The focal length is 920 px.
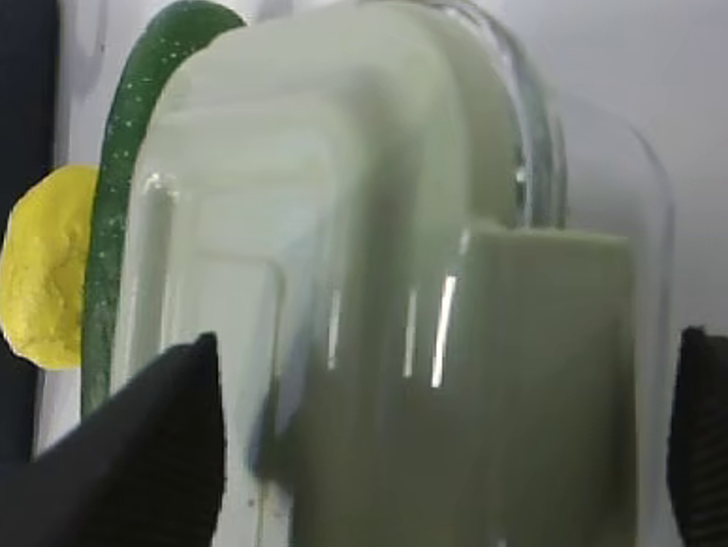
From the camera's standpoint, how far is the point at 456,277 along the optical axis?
0.102 m

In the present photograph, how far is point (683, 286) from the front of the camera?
146 mm

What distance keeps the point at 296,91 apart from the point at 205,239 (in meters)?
0.032

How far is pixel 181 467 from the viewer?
0.108 m

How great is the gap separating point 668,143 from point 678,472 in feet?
0.189

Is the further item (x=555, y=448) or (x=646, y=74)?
(x=646, y=74)

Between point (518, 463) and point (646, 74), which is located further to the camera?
point (646, 74)

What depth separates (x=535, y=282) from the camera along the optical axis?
10.3 cm

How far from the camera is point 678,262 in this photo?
0.481ft

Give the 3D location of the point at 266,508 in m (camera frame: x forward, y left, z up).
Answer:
(0.124, 0.012, -0.030)

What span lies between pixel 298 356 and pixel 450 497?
0.028 meters

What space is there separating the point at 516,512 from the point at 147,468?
39mm

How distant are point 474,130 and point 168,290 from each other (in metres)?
0.073

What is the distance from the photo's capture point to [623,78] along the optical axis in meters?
0.157

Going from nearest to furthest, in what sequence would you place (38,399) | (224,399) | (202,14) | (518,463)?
(518,463) < (224,399) < (202,14) < (38,399)

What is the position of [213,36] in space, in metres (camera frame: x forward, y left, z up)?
(0.242, 0.039, 0.062)

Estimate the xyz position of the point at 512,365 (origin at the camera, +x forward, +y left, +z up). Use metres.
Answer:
(0.102, -0.016, -0.010)

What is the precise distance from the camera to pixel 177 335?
0.154 metres

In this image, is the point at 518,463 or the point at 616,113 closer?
the point at 518,463

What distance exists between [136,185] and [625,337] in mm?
94

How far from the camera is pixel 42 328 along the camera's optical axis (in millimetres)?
307

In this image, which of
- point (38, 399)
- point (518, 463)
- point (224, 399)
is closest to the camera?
point (518, 463)

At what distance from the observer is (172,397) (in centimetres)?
10.4
